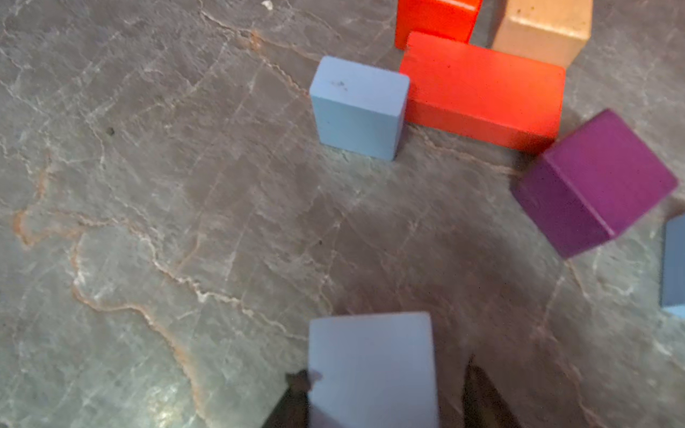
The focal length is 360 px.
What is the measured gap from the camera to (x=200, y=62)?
0.500 feet

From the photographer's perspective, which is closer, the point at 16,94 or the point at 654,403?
the point at 654,403

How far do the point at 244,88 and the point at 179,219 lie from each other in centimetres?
5.3

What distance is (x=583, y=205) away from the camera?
9.4 centimetres

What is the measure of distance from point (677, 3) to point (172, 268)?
23.9 centimetres

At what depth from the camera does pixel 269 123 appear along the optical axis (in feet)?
0.464

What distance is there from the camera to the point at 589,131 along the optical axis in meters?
0.099

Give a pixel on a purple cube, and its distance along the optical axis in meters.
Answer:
[596, 183], 0.094 meters

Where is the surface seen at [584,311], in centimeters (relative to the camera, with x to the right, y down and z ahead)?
(8.0, 3.0, 11.2)

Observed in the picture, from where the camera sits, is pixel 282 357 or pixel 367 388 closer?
pixel 367 388

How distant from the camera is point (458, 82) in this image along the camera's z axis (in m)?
0.123

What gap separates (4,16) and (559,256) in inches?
9.44

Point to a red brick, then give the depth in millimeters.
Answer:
(483, 96), 120 millimeters

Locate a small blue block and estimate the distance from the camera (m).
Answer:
(358, 107), 0.107 m

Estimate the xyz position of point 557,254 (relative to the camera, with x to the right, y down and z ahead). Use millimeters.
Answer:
(74, 13, 118)

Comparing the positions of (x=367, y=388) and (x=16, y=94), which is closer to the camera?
(x=367, y=388)

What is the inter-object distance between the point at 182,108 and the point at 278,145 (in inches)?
1.60

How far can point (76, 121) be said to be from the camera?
14.8 centimetres

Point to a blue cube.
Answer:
(373, 391)

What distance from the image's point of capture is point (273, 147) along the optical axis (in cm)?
13.8

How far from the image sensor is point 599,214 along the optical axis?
0.092 m
